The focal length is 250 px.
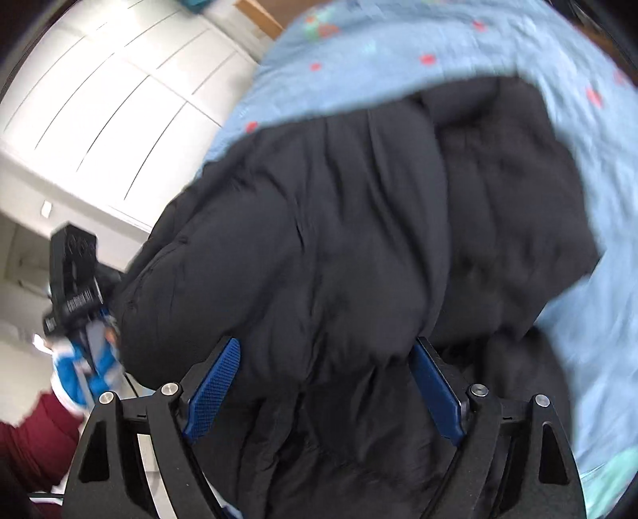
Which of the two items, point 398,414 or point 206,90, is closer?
point 398,414

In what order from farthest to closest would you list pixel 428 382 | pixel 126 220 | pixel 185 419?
1. pixel 126 220
2. pixel 428 382
3. pixel 185 419

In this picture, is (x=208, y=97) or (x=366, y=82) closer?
(x=366, y=82)

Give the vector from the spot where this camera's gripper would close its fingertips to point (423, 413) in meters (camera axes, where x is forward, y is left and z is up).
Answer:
(0.024, -0.074, -0.068)

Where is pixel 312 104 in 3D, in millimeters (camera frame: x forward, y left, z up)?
(496, 29, 407)

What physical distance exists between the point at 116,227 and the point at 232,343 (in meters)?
1.449

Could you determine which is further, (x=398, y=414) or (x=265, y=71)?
(x=265, y=71)

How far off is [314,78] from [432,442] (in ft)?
2.707

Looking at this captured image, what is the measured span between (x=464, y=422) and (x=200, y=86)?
1623mm

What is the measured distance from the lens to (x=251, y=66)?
1225 millimetres

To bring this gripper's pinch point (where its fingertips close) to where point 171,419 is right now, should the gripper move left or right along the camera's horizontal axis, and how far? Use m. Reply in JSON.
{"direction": "left", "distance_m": 0.045}

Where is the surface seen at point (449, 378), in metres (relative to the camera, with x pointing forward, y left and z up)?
(0.076, -0.046, -0.038)

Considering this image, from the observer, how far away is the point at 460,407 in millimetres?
61

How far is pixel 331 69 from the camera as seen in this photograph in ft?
1.749

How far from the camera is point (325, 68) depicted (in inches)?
22.10

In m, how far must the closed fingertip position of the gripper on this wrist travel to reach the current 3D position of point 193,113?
1.430

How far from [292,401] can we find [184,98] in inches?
57.78

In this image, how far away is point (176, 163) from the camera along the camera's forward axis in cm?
98.5

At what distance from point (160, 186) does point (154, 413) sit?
1.238m

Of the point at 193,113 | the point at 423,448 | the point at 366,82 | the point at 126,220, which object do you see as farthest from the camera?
the point at 193,113

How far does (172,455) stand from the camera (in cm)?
3.9

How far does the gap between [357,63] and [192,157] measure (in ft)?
3.159

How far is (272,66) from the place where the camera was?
0.843 metres

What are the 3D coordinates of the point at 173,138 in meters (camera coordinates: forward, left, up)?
(0.934, 0.756, 0.677)

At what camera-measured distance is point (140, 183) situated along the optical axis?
848mm

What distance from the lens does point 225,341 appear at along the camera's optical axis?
0.336 feet

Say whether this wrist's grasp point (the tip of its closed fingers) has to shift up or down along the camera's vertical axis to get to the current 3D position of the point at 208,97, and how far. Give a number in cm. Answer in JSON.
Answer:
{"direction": "up", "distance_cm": 104.6}
